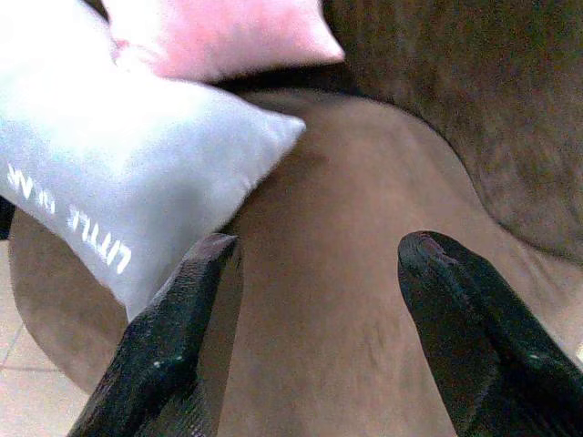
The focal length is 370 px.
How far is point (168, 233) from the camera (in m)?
0.317
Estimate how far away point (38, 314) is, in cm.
47.2
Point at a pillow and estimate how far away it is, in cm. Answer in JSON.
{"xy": [201, 40], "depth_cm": 39.2}
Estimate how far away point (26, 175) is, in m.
0.342
